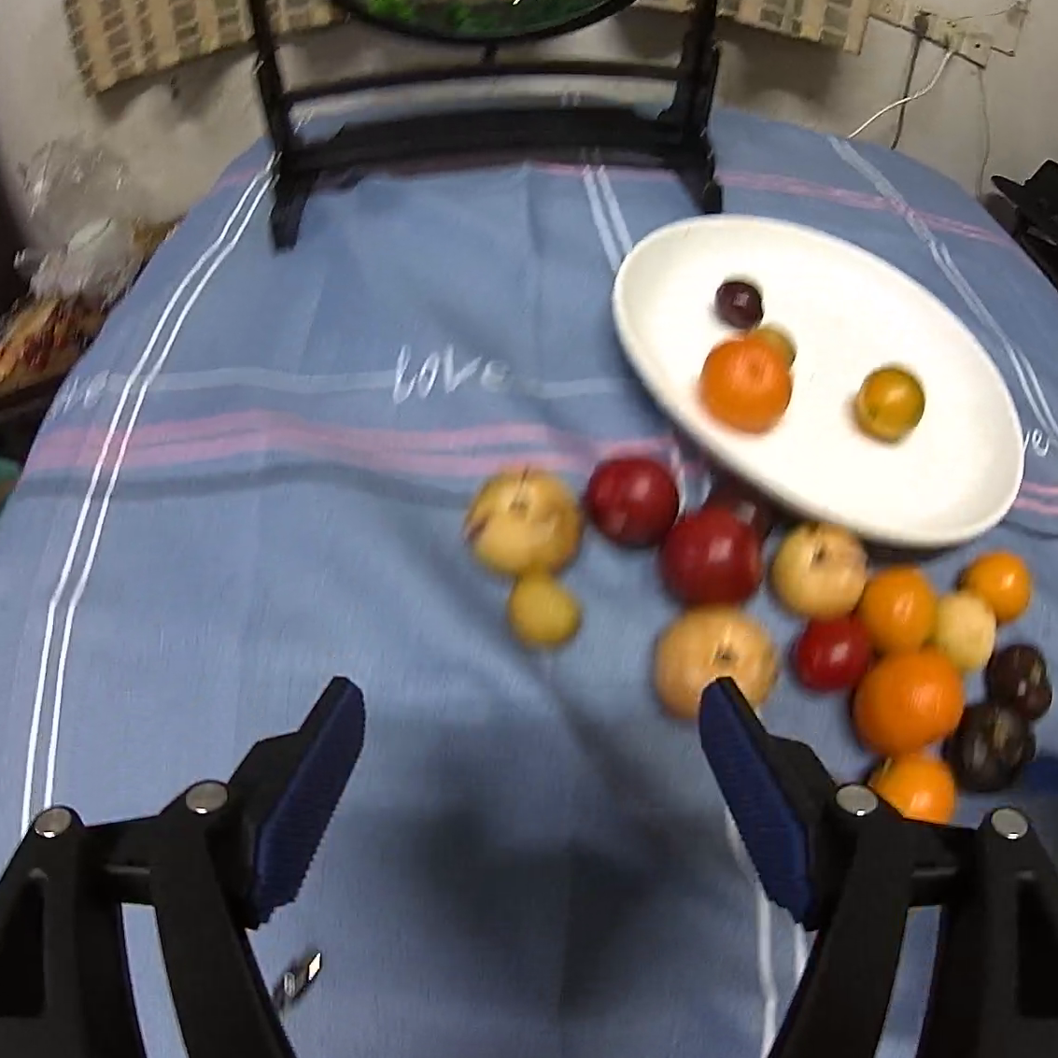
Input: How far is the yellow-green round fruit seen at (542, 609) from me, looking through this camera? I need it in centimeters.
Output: 20.6
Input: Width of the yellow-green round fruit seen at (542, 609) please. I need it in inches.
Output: 1.0
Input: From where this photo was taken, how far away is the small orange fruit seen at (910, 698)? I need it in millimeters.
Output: 167
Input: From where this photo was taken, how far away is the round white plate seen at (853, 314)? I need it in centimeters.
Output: 31.6
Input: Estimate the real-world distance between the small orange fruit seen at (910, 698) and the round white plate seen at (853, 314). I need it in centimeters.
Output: 26.4
